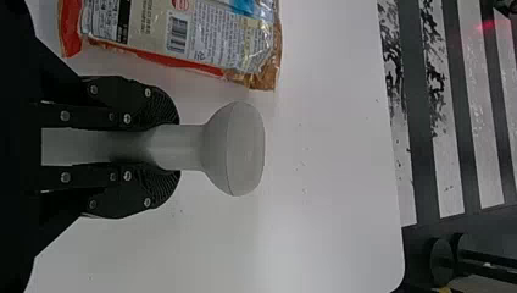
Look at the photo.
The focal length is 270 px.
Width across the barcode at [178, 25], please. Answer in inches.

0.7 in

wondering how long the barcode at [178, 25] is
Answer in inches.

1.2 in

